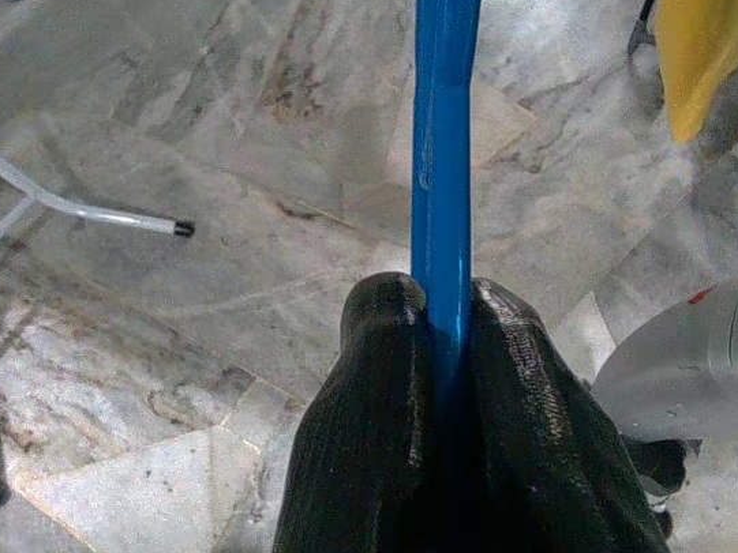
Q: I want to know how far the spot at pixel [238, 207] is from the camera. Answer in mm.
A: 1011
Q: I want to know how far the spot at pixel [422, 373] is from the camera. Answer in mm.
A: 65
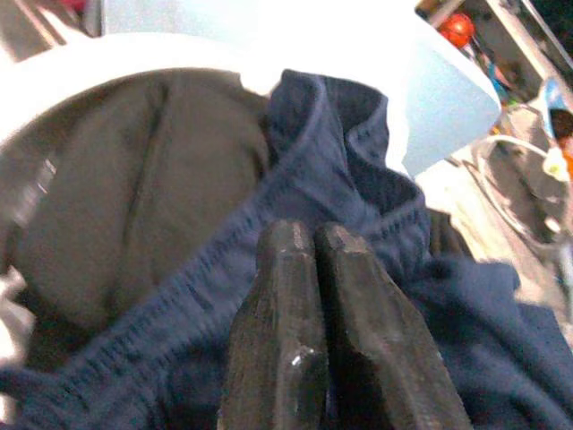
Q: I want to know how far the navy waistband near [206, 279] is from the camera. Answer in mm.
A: 102
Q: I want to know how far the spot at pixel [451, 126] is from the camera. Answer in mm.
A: 337
